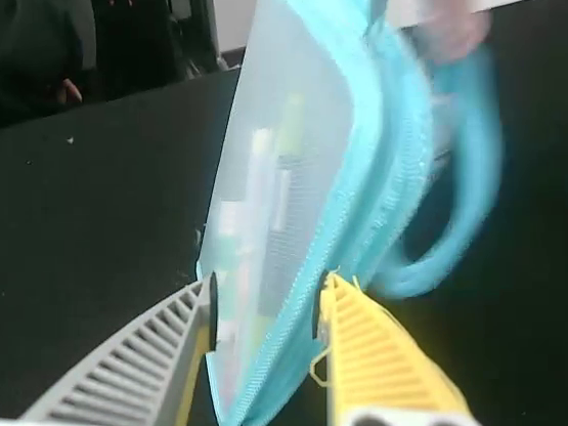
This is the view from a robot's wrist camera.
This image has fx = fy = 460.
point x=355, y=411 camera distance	8 cm
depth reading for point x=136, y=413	8 cm
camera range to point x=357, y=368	10 cm
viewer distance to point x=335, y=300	12 cm
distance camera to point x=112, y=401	8 cm
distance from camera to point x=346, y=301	12 cm
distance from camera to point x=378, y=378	9 cm
